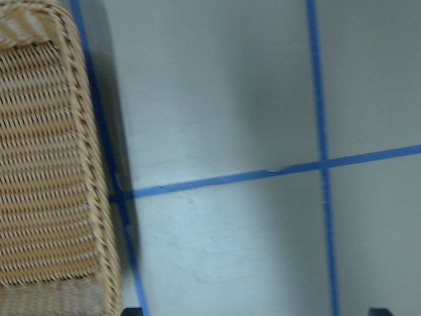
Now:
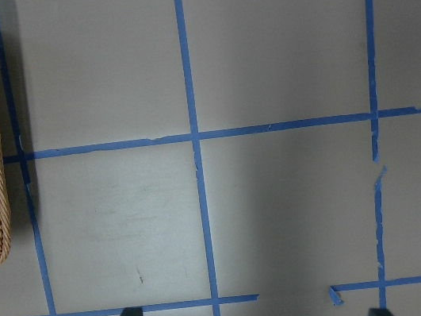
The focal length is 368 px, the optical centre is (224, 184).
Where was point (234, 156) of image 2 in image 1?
[365, 184]
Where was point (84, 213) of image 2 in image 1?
[192, 255]
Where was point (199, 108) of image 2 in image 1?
[327, 132]
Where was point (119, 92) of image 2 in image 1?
[233, 118]
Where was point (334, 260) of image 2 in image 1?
out of view
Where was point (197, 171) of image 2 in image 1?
[322, 204]
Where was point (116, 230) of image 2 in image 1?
[229, 272]
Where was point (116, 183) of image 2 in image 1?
[229, 221]
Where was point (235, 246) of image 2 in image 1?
[363, 283]
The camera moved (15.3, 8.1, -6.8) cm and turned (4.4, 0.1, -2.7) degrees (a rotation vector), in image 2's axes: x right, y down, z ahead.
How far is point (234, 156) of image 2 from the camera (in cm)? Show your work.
In image 1: (365, 184)
Lens distortion: small
Without the rotation = (365, 184) rotated by (-4.4, -0.1, 2.7) degrees = (364, 219)
Shift in x = 364 - 234 = 130 px
Pixels from centre = 364 - 224 = 140 px
Depth = (focal length * move right - pixels from centre * move ahead) / shift = (368 * 15.3 - 140 * (-6.8)) / 130 = (5630.4 - (-952)) / 130 = 6582.4 / 130 = 50.6 cm
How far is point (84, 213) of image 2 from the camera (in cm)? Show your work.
In image 1: (192, 255)
Lens distortion: small
Without the rotation = (192, 255) rotated by (-4.4, -0.1, 2.7) degrees = (187, 283)
Shift in x = 187 - 84 = 103 px
Pixels from centre = 187 - 224 = -37 px
Depth = (focal length * move right - pixels from centre * move ahead) / shift = (368 * 15.3 - (-37) * (-6.8)) / 103 = (5630.4 - 251.6) / 103 = 5378.8 / 103 = 52.2 cm
